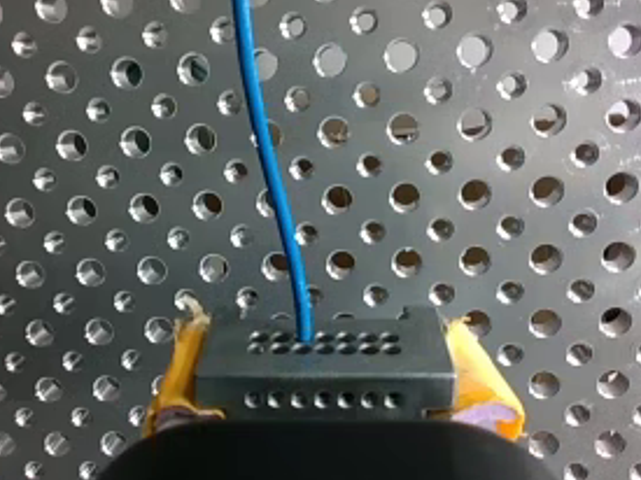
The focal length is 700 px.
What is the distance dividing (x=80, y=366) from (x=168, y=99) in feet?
0.305

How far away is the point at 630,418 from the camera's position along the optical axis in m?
0.216

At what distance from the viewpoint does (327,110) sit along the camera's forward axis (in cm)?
20.3

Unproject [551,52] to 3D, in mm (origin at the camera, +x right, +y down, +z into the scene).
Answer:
(64, -52, 198)

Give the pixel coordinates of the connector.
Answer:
(318, 364)

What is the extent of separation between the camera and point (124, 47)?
204 mm

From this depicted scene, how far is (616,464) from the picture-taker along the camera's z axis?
220 millimetres

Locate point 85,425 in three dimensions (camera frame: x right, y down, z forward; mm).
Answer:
(-79, 62, 234)

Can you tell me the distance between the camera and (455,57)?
0.197 m

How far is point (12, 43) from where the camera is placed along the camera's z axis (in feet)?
0.679

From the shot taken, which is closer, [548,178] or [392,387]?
[392,387]

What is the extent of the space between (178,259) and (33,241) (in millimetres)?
46

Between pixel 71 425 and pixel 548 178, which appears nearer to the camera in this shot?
pixel 548 178

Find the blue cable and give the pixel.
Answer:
[271, 152]

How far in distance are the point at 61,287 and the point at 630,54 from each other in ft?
0.595

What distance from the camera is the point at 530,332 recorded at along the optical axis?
212 millimetres

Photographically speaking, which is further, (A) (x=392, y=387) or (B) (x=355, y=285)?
(B) (x=355, y=285)

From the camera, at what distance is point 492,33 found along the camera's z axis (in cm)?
19.4

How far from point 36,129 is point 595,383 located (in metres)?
0.186
